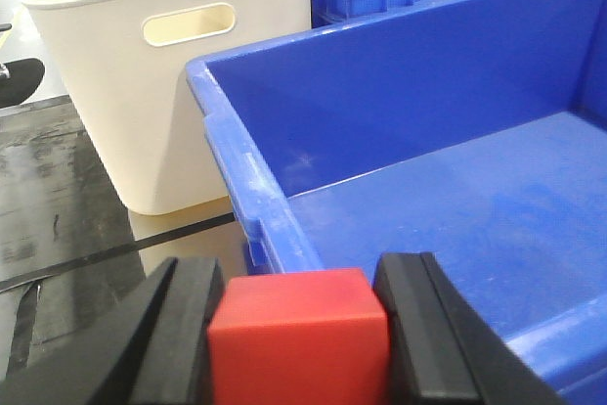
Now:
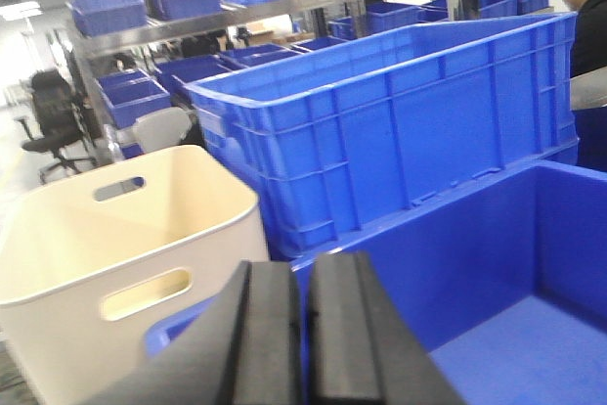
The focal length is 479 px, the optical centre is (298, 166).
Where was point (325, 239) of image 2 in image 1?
[372, 10]
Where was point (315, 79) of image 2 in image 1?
out of view
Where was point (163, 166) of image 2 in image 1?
out of view
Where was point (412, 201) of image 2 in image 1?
out of view
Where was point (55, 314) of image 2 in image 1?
[99, 26]
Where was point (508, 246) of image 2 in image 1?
[558, 53]
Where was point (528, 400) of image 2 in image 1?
[543, 189]
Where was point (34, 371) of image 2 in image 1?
[77, 86]
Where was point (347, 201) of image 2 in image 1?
out of view
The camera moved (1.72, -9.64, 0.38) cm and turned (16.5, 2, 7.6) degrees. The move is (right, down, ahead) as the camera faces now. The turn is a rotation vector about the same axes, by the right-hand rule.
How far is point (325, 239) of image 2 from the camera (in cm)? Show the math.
Same point in image 1: (372, 10)
Lens distortion: small
Corrected for the turn = (372, 10) rotated by (-16.5, -2, -7.6) degrees = (340, 146)
Parallax in y = 146 - 239 = -93 px
Pixels from centre = 146 - 166 = -20 px
Depth = (focal length * move down - pixels from centre * move ahead) / parallax = (479 * (-9.64) - (-20) * 0.38) / (-93) = (-4617.56 - (-7.6)) / (-93) = -4609.96 / (-93) = 49.6 cm
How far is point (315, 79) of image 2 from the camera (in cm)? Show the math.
Same point in image 1: out of view, so can't triangulate
Depth by eye: about 78.9 cm
